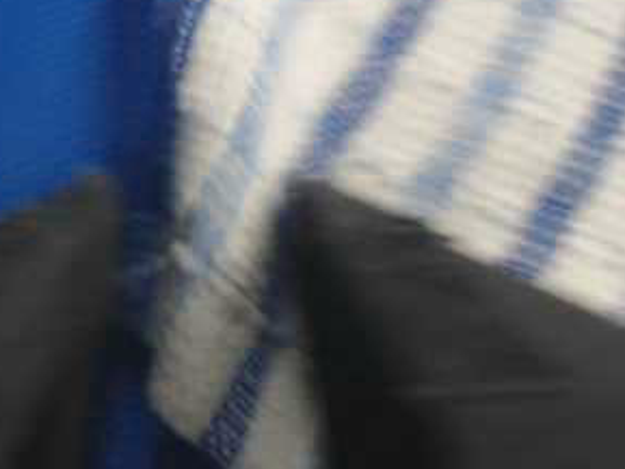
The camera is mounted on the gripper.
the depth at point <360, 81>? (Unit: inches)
Looks like 6.1 in.
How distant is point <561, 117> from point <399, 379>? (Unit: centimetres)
I'd say 6.3 cm.
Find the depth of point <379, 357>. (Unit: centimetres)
About 10.6 cm from the camera.
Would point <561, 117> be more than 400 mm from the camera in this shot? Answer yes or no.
No.
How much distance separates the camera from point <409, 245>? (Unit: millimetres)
Looks like 134 mm.
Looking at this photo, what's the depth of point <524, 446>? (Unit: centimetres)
Looks like 9.2 cm.
